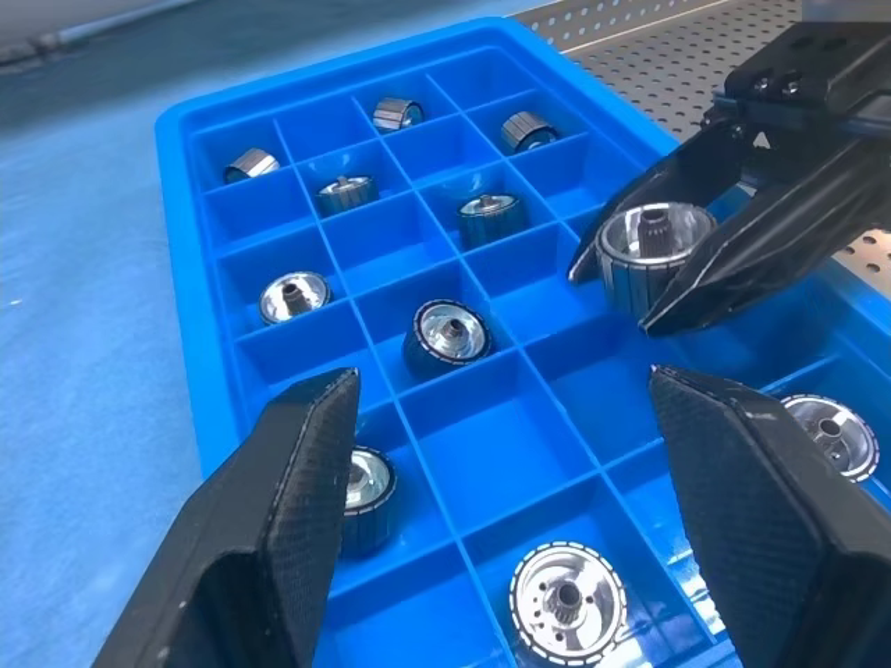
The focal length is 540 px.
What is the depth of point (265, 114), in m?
0.32
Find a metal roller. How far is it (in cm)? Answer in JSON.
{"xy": [642, 244], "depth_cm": 16.6}
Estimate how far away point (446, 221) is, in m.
0.29
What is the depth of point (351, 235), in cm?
27.6
